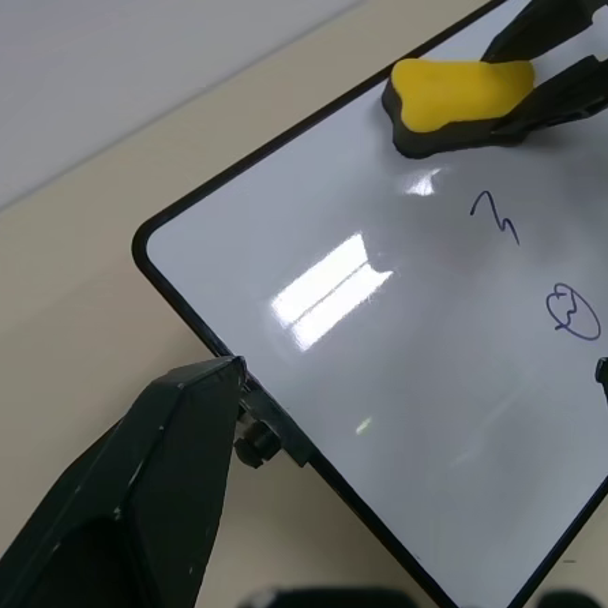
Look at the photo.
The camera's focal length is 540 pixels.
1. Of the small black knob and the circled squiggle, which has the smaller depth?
small black knob
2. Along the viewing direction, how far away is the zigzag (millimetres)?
235
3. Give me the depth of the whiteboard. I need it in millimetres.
207
